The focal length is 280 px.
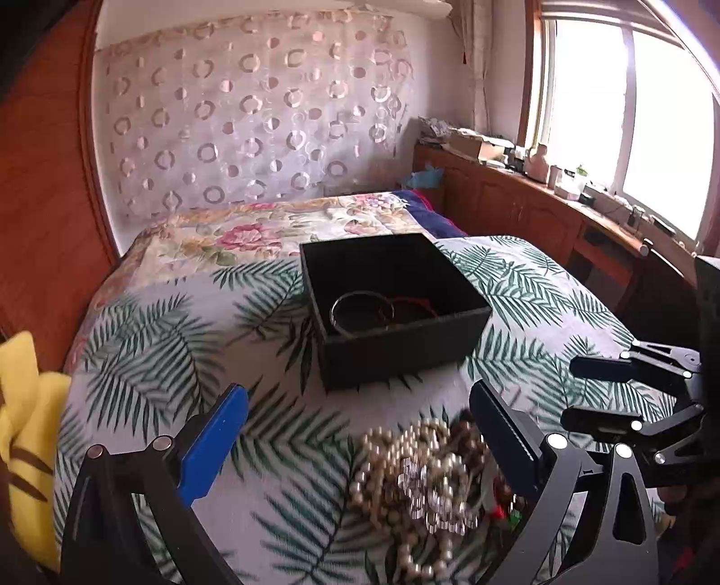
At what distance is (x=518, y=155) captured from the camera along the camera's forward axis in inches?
56.04

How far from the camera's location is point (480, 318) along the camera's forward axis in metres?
0.190

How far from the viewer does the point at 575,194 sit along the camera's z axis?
103.5 cm

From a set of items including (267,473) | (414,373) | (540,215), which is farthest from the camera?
(540,215)

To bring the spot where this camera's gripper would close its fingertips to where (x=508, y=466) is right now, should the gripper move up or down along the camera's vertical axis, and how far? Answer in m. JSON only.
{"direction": "down", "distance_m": 0.018}

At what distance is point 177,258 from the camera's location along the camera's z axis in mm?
843

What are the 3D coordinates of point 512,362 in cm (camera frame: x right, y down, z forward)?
(13.9, 5.1, 22.1)

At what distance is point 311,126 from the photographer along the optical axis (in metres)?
1.639

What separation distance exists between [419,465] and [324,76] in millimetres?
2131

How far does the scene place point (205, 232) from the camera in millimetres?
1029

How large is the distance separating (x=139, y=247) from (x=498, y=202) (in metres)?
1.847

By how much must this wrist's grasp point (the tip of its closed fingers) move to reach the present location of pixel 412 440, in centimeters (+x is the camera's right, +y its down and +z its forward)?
(3.4, 5.2, 3.1)

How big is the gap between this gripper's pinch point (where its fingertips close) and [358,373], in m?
0.059

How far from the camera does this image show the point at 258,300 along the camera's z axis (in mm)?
271

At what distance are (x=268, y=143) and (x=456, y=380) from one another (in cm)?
197.8

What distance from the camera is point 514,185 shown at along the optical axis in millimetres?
1244

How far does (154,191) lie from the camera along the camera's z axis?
57.23 inches

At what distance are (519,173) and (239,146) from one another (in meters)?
1.852

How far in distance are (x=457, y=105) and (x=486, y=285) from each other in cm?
223.1

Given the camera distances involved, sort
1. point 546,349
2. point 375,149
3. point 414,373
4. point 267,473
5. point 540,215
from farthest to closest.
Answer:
point 375,149 > point 540,215 > point 546,349 > point 414,373 > point 267,473

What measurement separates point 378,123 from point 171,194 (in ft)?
5.287

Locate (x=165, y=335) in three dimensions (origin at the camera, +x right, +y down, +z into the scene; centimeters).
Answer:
(-19.3, 2.9, 22.5)

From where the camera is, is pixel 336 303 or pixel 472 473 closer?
pixel 472 473

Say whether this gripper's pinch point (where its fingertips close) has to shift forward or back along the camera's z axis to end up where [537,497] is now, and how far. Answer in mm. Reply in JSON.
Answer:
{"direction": "back", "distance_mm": 84}

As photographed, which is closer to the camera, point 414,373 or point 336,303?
point 414,373

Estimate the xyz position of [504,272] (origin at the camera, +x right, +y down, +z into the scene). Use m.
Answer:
(0.198, -0.046, 0.340)

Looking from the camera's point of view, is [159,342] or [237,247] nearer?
[159,342]
